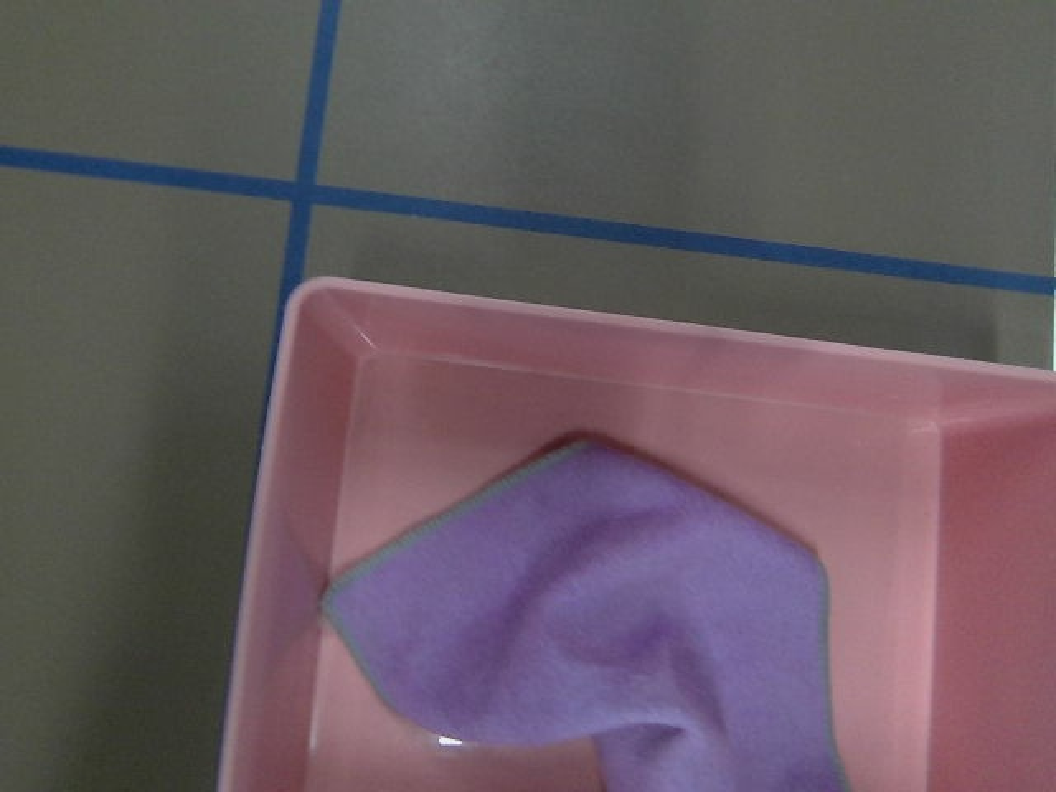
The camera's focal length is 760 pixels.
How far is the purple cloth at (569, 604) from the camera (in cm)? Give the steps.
Physical size ≈ 22.8 cm
Opposite edges: (387, 543), (829, 691)
Size in pixels = √((829 - 387)² + (691 - 543)²) = 466 px
Depth = focal length · physical size / size in pixels = 760 · 22.8 / 466 = 37.2 cm
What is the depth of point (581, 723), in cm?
31.1
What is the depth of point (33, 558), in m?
0.36
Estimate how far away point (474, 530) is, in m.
0.37
